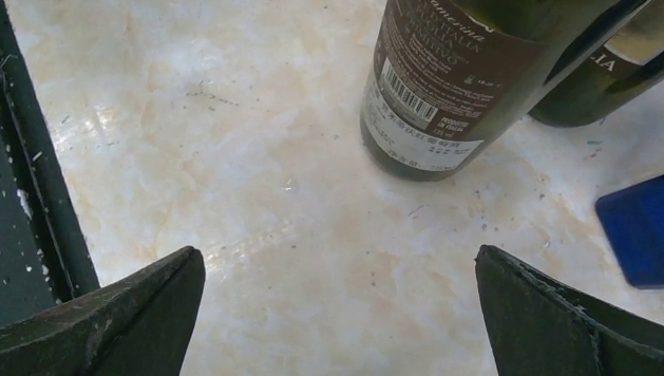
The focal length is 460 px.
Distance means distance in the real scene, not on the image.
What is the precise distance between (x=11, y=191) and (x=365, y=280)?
0.680ft

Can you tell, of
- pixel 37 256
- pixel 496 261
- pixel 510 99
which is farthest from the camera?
pixel 37 256

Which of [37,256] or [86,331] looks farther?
[37,256]

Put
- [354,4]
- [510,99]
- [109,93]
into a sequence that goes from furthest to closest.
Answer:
1. [354,4]
2. [109,93]
3. [510,99]

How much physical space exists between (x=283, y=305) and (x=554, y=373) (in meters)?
0.18

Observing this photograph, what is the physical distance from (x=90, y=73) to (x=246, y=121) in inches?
3.95

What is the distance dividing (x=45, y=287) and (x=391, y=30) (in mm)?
226

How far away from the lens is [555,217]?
275mm

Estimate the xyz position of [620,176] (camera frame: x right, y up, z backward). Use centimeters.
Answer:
(18.5, 0.7, -28.4)

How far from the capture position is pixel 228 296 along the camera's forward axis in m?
0.26

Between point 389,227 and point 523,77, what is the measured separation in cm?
14.4

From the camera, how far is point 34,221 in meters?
0.26

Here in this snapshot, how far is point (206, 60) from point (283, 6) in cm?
6.2

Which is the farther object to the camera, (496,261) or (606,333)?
(496,261)

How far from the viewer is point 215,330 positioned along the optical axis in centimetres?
25.2

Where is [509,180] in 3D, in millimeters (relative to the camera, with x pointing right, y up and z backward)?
(111, 5, -280)

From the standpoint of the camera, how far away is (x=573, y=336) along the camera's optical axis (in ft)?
0.28

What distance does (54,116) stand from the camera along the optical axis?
0.909 feet

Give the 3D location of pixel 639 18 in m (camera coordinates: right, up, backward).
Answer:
(0.128, 0.071, -0.184)

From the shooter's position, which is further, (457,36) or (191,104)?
(191,104)

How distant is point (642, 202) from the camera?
0.24 metres

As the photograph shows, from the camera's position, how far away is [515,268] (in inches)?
4.69

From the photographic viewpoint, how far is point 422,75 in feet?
0.53
